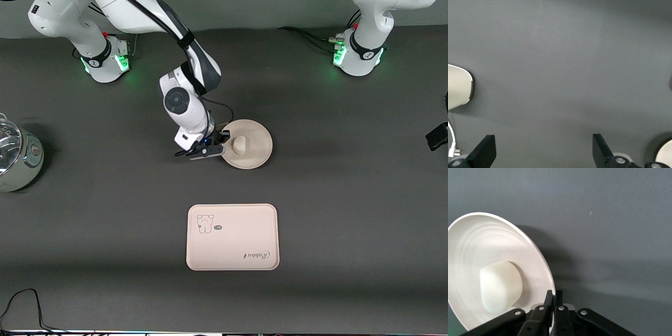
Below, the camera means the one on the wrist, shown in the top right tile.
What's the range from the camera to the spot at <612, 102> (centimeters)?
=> ~57.3 cm
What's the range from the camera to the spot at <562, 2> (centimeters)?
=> ~53.3 cm
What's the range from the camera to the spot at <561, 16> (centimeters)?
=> ~54.1 cm
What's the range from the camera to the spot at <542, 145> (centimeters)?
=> ~62.1 cm
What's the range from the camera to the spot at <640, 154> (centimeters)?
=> ~59.5 cm
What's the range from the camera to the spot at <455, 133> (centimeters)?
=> ~64.5 cm
